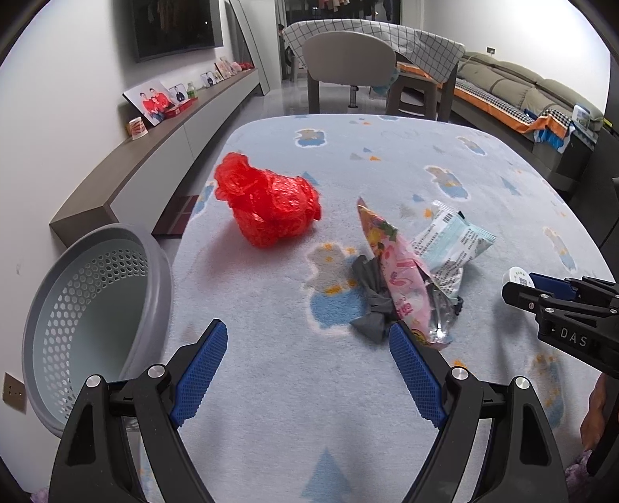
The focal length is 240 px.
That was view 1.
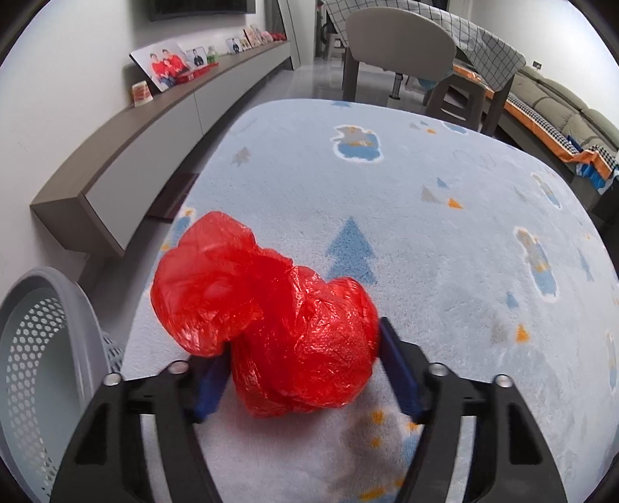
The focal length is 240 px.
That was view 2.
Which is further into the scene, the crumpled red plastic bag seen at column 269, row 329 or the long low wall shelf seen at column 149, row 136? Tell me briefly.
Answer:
The long low wall shelf, by depth.
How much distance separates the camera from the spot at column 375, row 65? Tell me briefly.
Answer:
Approximately 613 mm.
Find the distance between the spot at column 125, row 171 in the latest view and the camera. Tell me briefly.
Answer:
The depth is 421 mm.
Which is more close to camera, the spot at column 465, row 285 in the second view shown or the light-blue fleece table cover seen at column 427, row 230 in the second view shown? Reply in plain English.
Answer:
the spot at column 465, row 285 in the second view shown
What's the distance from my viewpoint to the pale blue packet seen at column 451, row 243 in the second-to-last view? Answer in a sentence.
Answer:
The pale blue packet seen at column 451, row 243 in the second-to-last view sits about 173 mm away.
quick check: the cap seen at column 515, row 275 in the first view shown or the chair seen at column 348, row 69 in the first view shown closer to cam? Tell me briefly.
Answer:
The nearer one is the cap.
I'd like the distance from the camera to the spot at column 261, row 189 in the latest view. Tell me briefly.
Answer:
I'd say 197 mm.
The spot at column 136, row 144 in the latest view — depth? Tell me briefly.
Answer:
Its depth is about 437 mm.
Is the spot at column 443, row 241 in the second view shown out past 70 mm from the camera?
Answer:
Yes.
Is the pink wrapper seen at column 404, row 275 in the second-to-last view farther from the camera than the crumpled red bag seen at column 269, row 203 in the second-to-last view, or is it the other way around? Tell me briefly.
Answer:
The crumpled red bag lies farther out.
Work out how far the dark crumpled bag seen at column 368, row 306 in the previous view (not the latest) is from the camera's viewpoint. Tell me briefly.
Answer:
Its depth is about 180 mm.
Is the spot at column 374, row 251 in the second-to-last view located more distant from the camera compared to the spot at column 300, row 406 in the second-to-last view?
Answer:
Yes.
